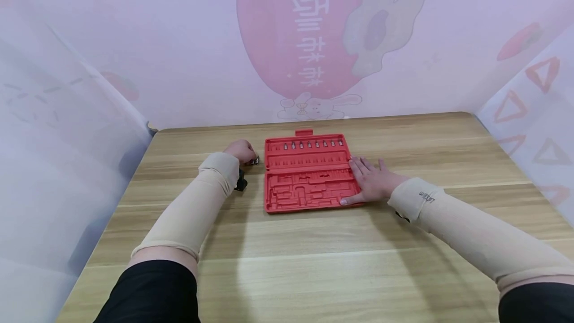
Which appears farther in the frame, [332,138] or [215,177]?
[332,138]

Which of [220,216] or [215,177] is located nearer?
[215,177]

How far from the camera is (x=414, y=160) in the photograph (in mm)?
577

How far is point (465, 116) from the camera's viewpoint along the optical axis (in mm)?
703

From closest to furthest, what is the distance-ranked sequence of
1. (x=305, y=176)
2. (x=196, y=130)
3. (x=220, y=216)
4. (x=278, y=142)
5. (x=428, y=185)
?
(x=428, y=185), (x=220, y=216), (x=305, y=176), (x=278, y=142), (x=196, y=130)

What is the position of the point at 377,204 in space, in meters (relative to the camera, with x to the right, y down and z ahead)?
(0.182, 0.106, 0.492)

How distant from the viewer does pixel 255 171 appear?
58.2cm

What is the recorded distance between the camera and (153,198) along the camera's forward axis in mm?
533

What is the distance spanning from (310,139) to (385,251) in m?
0.361

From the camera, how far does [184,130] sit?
691mm

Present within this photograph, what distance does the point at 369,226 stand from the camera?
465 mm

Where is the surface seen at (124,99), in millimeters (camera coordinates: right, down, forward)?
(-462, -185, 584)

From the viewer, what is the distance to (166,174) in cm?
58.6

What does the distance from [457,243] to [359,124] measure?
17.95 inches

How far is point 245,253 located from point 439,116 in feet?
2.405

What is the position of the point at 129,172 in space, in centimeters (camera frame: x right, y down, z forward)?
(-44.5, 3.2, 57.6)

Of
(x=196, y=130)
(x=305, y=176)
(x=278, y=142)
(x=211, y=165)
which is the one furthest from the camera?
(x=196, y=130)

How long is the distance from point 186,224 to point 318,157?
35.9cm

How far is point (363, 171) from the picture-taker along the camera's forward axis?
52.1cm

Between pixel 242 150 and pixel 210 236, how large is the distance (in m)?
0.219

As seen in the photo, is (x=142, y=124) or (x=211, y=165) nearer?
(x=211, y=165)

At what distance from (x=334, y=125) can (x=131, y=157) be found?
0.584 m

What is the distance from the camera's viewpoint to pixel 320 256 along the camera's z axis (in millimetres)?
432
